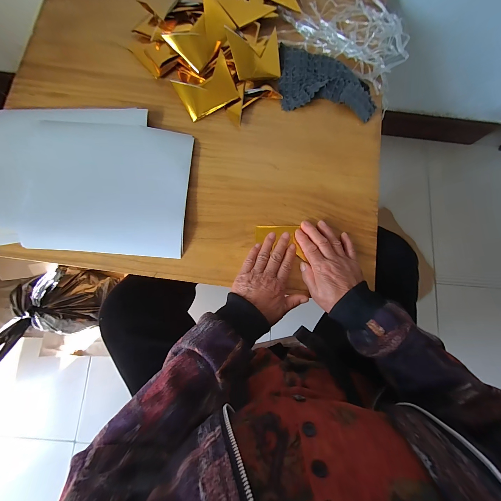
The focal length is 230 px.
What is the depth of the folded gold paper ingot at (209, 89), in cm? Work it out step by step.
Opposite edges: (181, 101), (231, 74)
True size ≈ 9.8 cm
Apparent size = √((231 - 181)² + (101 - 74)²) = 57 px
Distance = focal length × true size / apparent size = 230 × 9.8 / 57 = 39.5 cm
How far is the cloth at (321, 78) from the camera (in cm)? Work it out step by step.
Opposite edges: (277, 88), (374, 102)
True size ≈ 17.8 cm
Apparent size = √((374 - 277)² + (102 - 88)²) = 98 px
Distance = focal length × true size / apparent size = 230 × 17.8 / 98 = 41.8 cm
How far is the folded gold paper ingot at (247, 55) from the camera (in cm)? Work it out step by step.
Opposite edges: (231, 54), (279, 54)
True size ≈ 8.1 cm
Apparent size = 279 - 231 = 48 px
Distance = focal length × true size / apparent size = 230 × 8.1 / 48 = 38.8 cm
